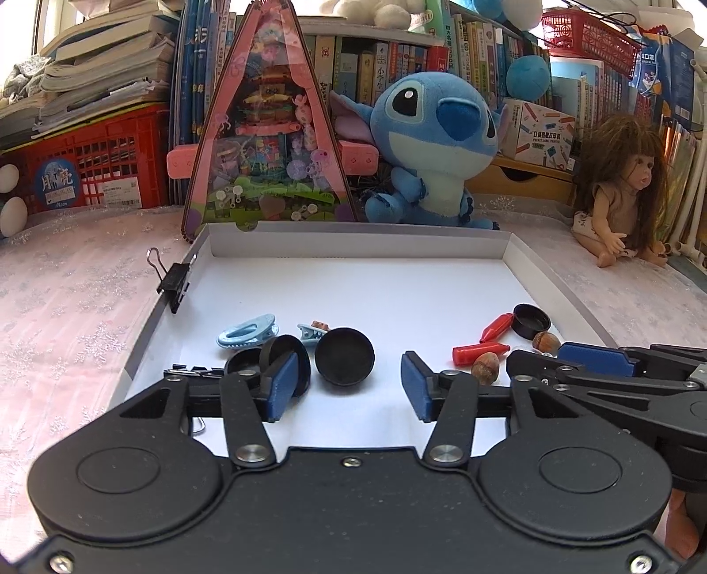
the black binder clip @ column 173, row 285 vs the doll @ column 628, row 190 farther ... doll
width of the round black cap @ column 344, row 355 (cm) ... 3.3
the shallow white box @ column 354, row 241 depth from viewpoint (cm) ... 29.7
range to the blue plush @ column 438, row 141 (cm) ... 29.6
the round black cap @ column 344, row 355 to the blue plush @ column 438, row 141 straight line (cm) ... 22.9
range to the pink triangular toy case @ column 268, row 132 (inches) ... 11.4
